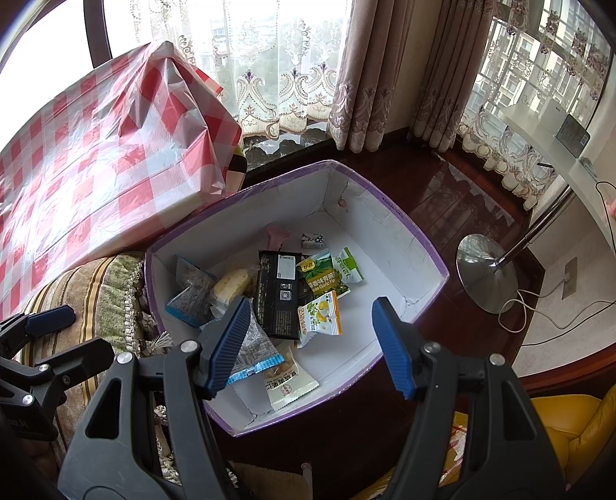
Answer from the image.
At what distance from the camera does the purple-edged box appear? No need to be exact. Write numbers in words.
Twelve inches.
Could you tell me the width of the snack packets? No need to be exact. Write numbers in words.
Two inches.
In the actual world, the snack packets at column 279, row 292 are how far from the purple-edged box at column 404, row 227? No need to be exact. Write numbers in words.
Eight inches.
